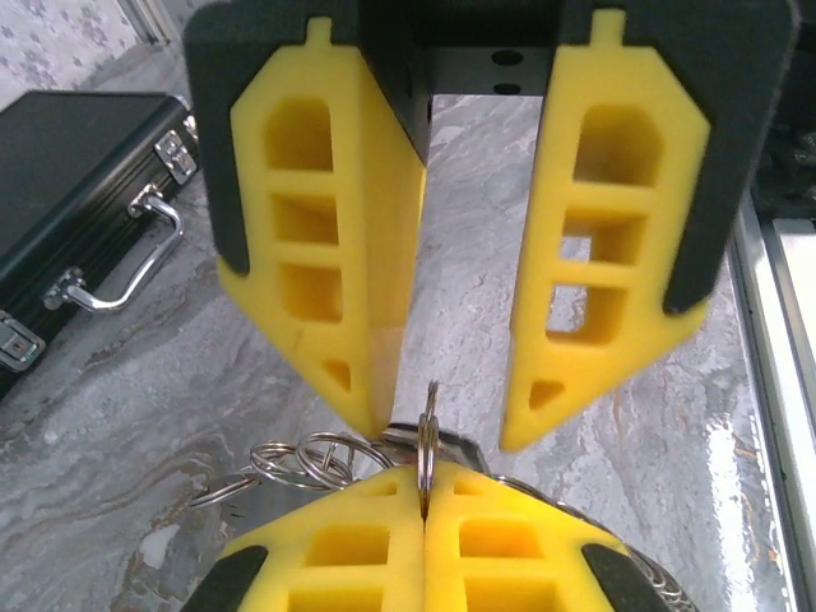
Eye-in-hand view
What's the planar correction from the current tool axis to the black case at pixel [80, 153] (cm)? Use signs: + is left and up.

(27.2, 1.2)

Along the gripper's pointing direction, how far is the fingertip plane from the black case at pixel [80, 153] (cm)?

33.8

